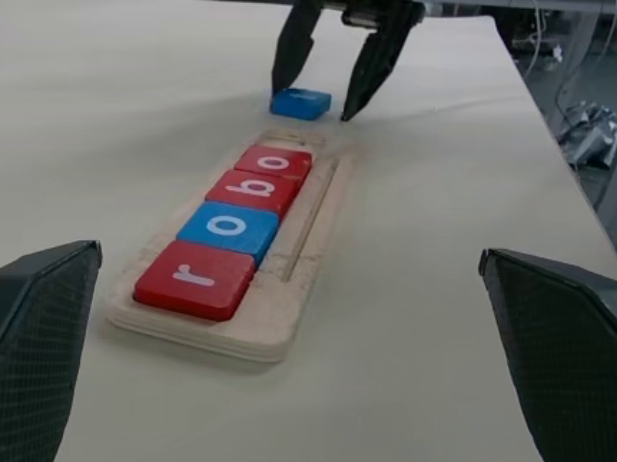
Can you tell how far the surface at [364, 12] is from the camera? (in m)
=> Its depth is about 0.334 m.
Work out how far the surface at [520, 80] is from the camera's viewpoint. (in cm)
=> The camera is 45.4 cm from the surface at [520, 80].
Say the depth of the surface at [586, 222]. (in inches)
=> That's 10.4 in.
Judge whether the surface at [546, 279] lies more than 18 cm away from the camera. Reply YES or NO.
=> NO
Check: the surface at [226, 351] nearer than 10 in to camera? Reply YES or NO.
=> YES
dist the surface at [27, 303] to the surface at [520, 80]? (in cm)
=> 45.2 cm or so.
